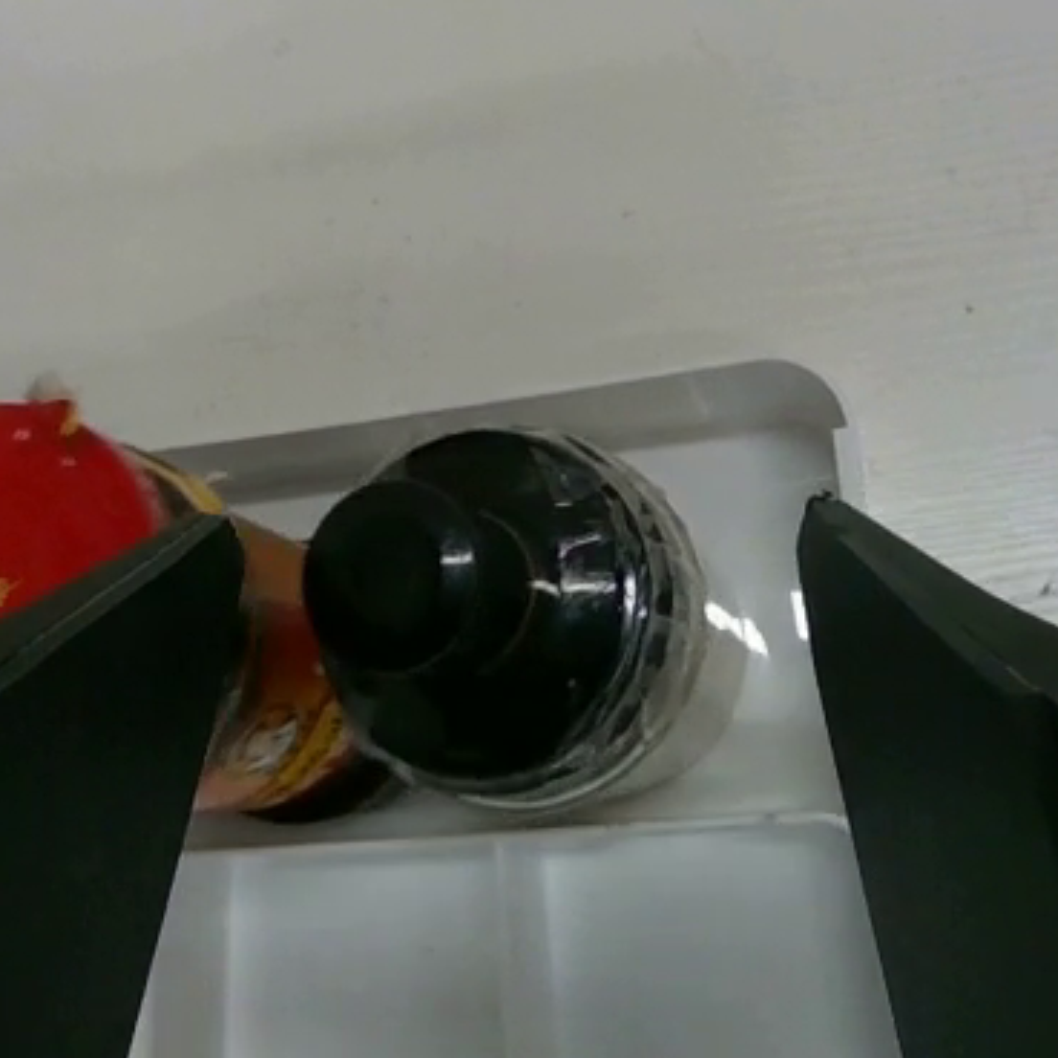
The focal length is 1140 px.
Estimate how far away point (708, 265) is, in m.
0.303
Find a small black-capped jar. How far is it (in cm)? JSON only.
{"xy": [507, 599], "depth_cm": 15.3}
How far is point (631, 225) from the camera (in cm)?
31.2
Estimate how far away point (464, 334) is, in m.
0.313
